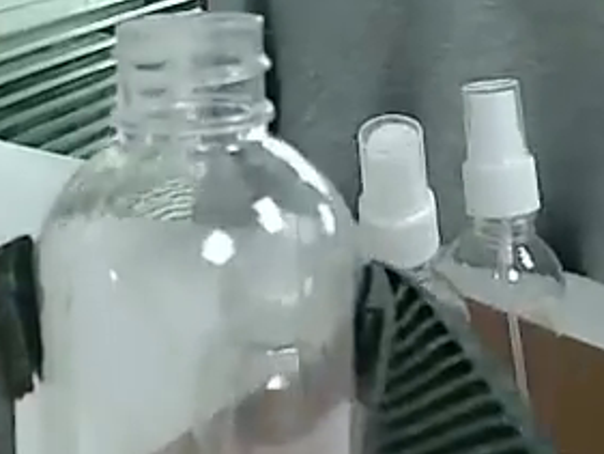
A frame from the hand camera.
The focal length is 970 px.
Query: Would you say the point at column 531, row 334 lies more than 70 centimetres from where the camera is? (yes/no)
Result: no
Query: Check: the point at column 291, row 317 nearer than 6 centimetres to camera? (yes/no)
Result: no
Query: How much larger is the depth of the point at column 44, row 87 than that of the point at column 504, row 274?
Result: The gap is 62.0 centimetres.
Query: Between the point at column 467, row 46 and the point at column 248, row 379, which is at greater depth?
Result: The point at column 467, row 46 is deeper.
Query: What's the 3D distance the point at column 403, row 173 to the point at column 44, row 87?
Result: They're about 73.0 centimetres apart.
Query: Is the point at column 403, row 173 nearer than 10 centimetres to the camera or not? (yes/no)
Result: no
